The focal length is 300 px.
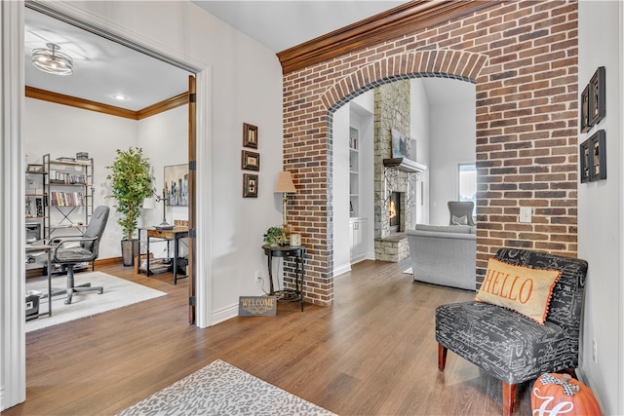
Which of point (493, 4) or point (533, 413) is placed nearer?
point (533, 413)

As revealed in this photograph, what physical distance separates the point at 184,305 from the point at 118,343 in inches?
38.3

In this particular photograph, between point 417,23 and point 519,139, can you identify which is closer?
point 519,139

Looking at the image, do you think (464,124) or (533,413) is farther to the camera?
(464,124)

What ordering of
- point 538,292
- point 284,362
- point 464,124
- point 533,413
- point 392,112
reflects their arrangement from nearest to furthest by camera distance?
point 533,413, point 538,292, point 284,362, point 392,112, point 464,124

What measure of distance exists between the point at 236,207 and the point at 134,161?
3670mm

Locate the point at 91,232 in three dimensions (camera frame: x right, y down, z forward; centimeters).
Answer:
(-292, 32, 402)

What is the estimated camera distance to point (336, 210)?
5176mm

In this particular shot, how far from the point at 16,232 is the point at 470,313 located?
9.32ft

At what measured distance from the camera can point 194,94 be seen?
9.78 ft

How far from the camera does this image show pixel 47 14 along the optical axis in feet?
6.71

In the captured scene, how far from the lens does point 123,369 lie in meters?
2.20

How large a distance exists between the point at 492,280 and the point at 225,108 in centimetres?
282

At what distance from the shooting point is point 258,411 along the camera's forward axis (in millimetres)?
1750

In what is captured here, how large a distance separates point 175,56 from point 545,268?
3.31m

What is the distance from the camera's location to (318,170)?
3572mm

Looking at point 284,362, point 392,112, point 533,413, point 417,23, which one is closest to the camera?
point 533,413

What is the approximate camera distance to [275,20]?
306 cm

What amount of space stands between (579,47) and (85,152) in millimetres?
6878

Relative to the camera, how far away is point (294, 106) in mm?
3768

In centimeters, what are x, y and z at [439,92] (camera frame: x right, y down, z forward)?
(382, -349, 914)

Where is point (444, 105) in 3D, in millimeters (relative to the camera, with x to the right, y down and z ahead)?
(4252, -3295, 9789)

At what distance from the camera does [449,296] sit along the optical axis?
3.88 m
